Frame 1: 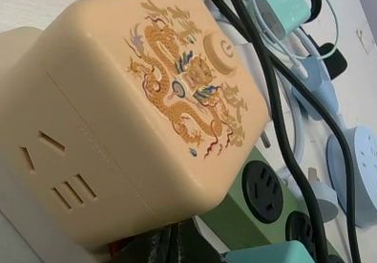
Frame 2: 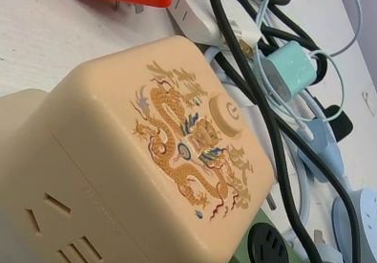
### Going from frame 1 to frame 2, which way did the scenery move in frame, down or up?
down

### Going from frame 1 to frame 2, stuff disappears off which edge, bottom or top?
bottom

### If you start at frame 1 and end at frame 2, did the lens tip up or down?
up

